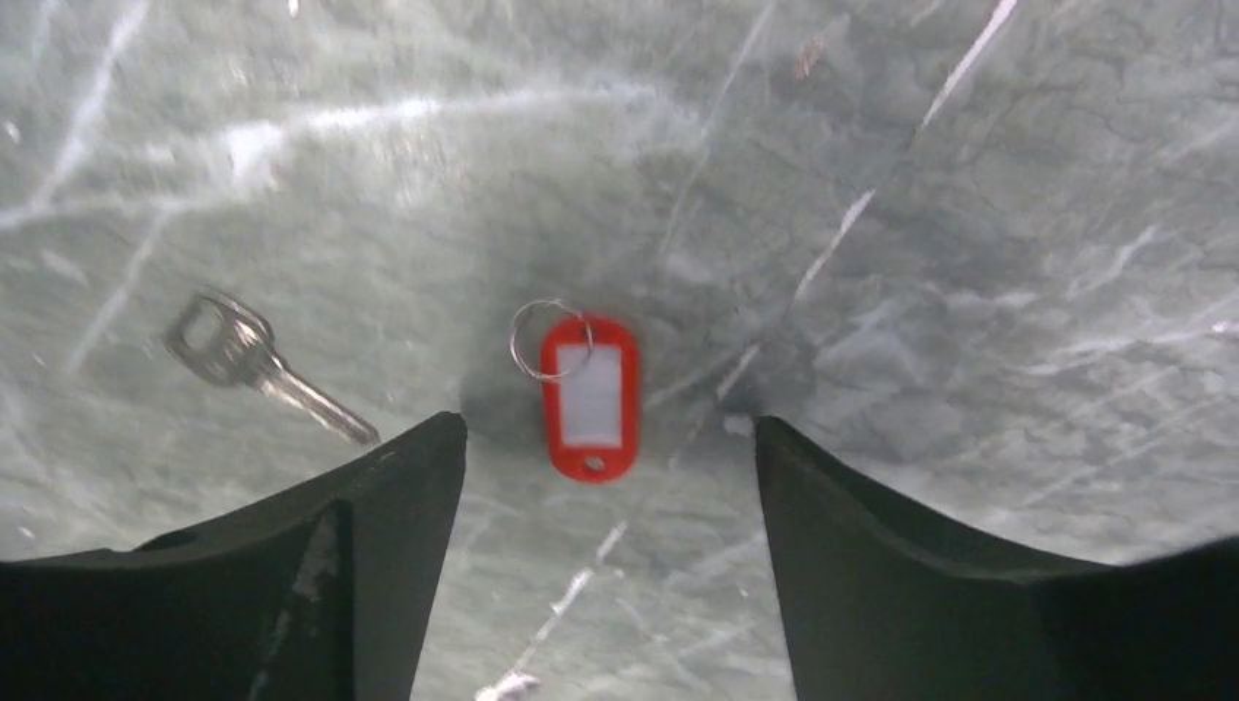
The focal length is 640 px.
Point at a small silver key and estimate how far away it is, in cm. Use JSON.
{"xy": [234, 358], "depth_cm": 15.1}
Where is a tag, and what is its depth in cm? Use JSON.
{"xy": [591, 400], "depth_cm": 15.2}
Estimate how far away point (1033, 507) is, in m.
0.163
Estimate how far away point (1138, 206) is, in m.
0.124
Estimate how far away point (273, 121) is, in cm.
12.3
